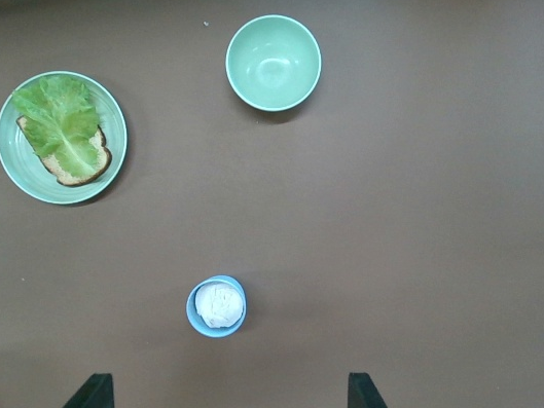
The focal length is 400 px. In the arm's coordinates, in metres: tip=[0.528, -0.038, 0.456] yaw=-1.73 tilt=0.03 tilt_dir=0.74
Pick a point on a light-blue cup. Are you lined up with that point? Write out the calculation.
Light-blue cup: at (195, 320)
Going straight down, the gripper lands at: (257, 250)
Offset right in the image ≈ -0.083 m
Offset up in the image ≈ -0.082 m
Image right, in the arm's axes = (cos(yaw), sin(yaw)) = (cos(-1.73), sin(-1.73)) = (-0.159, -0.987)
Image up, in the arm's axes = (-sin(yaw), cos(yaw)) = (0.987, -0.159)
Move = offset right × image right + offset up × image up = -0.083 × (-0.159, -0.987) + (-0.082) × (0.987, -0.159) = (-0.068, 0.095) m
Target = tip + move = (0.528, -0.038) + (-0.068, 0.095) = (0.460, 0.057) m
Length of the move = √((-0.068)² + 0.095²) = 0.117 m
Lined up (within 0.02 m)? 0.117 ≥ 0.02, so no
